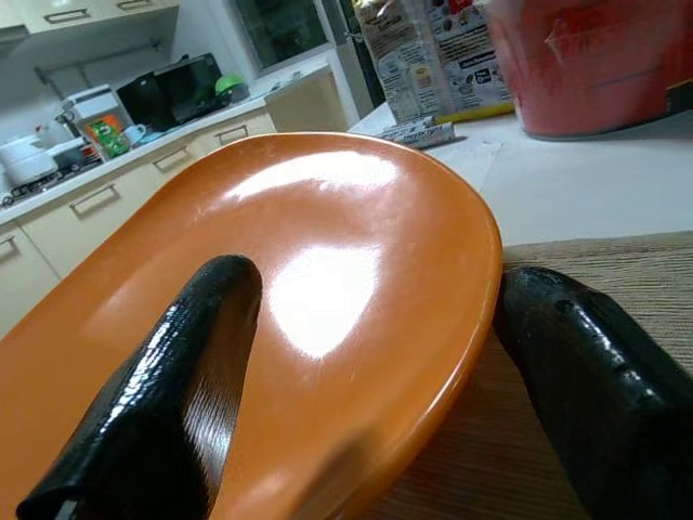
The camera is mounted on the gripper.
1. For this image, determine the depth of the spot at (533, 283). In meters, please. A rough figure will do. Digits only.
0.08
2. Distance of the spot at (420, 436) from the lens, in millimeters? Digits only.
94
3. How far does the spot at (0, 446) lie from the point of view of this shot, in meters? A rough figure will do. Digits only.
0.18
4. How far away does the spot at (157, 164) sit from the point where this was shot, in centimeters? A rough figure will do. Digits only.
182
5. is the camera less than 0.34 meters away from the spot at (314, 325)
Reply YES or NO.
YES
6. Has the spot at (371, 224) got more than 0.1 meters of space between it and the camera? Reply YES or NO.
YES
